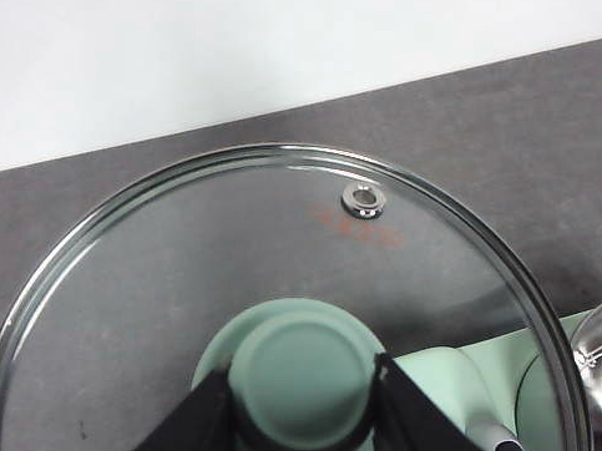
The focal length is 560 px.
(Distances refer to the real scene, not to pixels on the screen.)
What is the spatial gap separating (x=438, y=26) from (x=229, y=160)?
1.599ft

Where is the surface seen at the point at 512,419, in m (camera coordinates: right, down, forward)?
(0.152, 0.140, 0.405)

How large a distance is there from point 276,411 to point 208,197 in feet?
0.29

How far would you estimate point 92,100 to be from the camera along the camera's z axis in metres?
0.54

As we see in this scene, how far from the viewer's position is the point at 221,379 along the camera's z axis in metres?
0.11

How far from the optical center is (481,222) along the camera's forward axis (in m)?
0.17

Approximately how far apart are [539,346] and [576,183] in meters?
0.48

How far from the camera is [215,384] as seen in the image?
0.11 meters

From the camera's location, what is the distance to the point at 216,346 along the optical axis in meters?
0.12

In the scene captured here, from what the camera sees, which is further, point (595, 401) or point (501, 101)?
point (501, 101)

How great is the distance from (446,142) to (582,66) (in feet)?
0.66

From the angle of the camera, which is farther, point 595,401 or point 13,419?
point 595,401

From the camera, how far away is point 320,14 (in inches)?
21.06

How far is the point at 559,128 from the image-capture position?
2.006ft

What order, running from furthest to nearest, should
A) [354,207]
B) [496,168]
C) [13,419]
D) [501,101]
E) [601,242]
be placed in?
[501,101]
[496,168]
[601,242]
[354,207]
[13,419]

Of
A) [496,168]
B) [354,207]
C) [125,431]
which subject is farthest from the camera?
[496,168]

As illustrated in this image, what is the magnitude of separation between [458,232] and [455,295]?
0.31 m

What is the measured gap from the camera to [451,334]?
459 mm

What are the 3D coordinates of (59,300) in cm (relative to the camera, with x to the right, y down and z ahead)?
(-6.8, 2.1, 16.1)

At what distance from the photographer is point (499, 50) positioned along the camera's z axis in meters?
0.66

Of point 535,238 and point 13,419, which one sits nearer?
point 13,419

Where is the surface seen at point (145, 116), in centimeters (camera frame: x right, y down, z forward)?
(-15.8, -11.1, 58.0)

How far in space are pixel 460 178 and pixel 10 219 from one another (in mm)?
450
